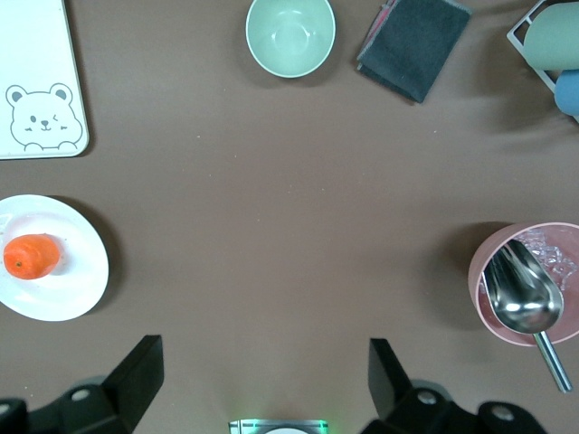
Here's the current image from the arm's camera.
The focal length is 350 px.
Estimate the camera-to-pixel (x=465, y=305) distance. 24.4 inches
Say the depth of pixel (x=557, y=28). 17.5 inches
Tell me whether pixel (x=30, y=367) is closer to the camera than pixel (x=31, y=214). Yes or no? No
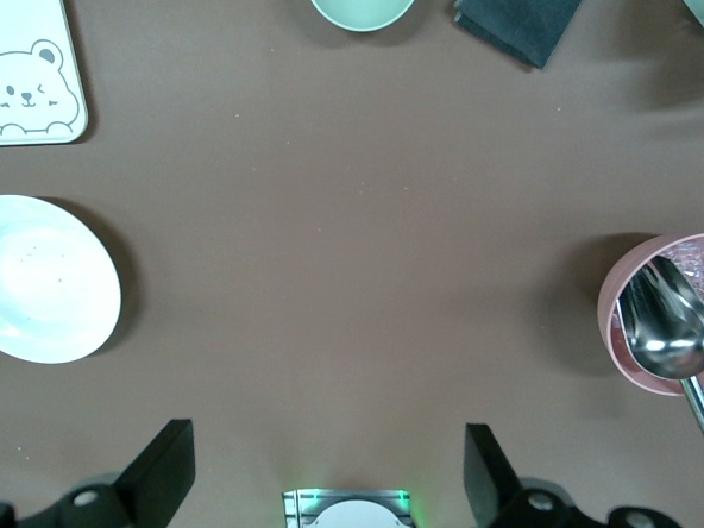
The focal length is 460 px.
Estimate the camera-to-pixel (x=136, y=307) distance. 24.6 inches
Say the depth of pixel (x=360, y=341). 24.6 inches
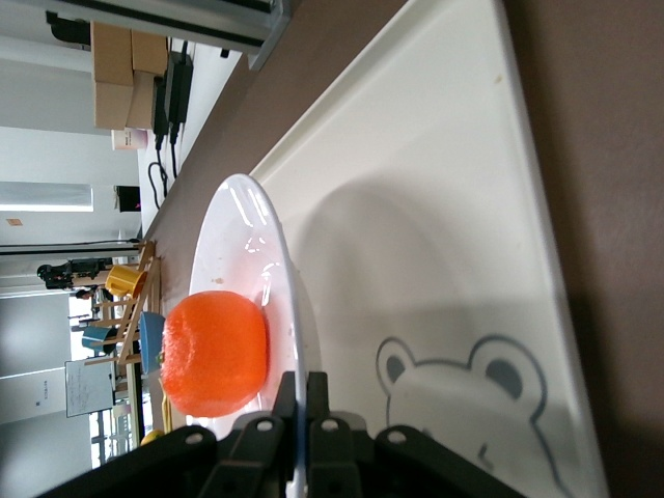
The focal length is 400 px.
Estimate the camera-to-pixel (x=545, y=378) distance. 5.8 inches
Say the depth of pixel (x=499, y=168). 6.4 inches
